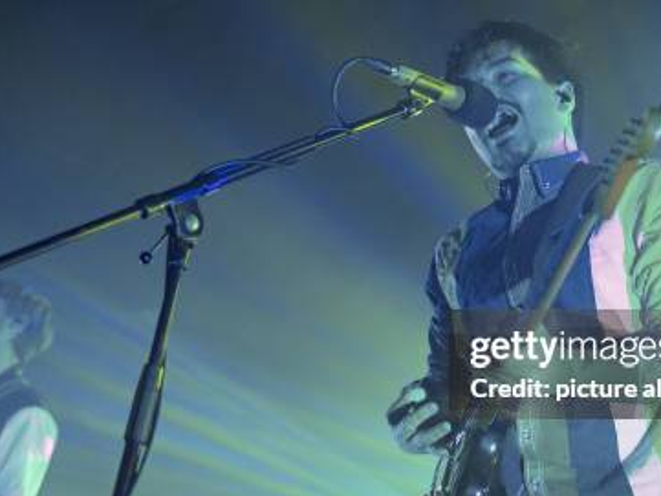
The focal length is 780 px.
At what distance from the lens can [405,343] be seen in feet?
21.1

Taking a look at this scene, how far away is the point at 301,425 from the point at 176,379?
1.25 metres

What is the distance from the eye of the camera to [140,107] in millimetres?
5209

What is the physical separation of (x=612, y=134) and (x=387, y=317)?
242 cm

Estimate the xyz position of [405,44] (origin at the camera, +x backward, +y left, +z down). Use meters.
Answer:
(-4.51, -0.44, -1.18)

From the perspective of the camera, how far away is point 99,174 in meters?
5.87

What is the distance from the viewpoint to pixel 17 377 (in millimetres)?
4457

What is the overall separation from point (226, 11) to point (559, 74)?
2.29m

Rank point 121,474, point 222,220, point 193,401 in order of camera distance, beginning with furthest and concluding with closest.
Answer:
point 193,401, point 222,220, point 121,474

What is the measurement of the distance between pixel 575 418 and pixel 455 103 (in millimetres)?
1010

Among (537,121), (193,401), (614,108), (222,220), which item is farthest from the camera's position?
(193,401)

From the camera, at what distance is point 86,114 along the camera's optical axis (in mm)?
5362

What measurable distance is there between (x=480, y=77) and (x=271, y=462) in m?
5.43

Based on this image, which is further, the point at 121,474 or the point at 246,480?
the point at 246,480

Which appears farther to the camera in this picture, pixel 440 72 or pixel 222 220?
pixel 222 220

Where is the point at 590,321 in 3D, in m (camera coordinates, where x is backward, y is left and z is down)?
(-2.08, -0.70, 0.20)

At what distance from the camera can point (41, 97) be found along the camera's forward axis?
5.29 metres

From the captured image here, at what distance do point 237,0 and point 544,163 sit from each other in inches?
99.5

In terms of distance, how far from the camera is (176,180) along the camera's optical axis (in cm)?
584

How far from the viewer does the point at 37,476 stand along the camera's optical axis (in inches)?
155

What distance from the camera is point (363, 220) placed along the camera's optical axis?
563cm

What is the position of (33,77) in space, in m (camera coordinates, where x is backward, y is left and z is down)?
(-5.15, 1.94, -1.12)

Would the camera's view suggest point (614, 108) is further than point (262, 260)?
No
